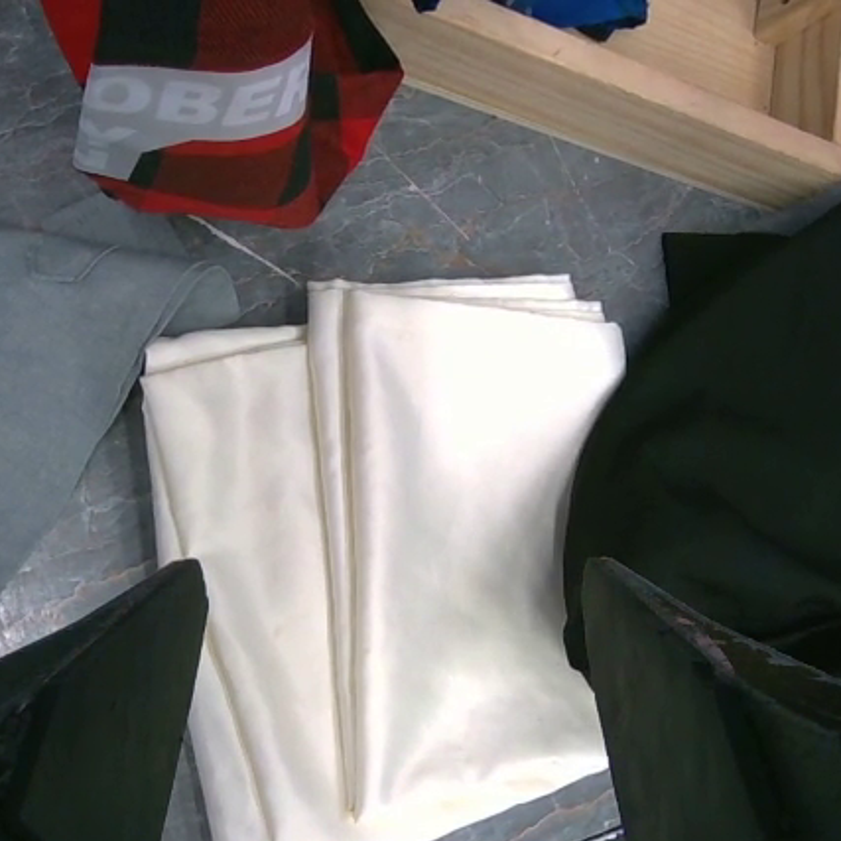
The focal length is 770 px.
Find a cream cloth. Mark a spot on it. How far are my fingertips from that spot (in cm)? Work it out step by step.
Where the fingertips would meet: at (389, 570), depth ≈ 14.9 cm
Cream cloth: at (361, 477), depth ≈ 32.8 cm
Ahead = object depth - fingertip depth = 32.8 - 14.9 = 17.9 cm
Right of the fingertips ≈ -1.5 cm
Down from the fingertips ≈ -1.7 cm
Distance = sqrt(ahead^2 + right^2 + down^2) = sqrt(17.9^2 + (-1.5)^2 + (-1.7)^2) = 18.0 cm
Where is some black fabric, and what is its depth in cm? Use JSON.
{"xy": [798, 461], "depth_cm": 36.9}
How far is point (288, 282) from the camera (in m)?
0.345
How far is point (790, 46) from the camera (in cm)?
43.1
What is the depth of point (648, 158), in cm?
40.4
